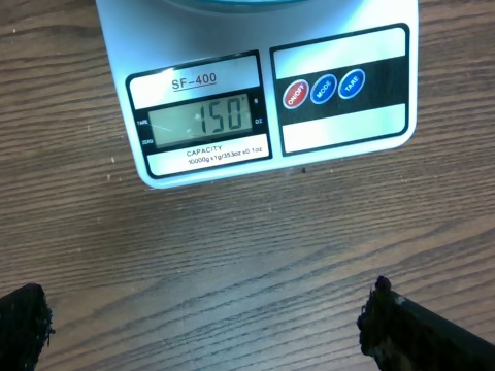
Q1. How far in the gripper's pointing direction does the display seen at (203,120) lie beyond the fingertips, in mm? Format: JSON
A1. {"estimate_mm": 102}

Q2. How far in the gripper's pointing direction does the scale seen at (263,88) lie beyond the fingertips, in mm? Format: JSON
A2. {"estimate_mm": 105}

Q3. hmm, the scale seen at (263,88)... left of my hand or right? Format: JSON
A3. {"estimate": "right"}

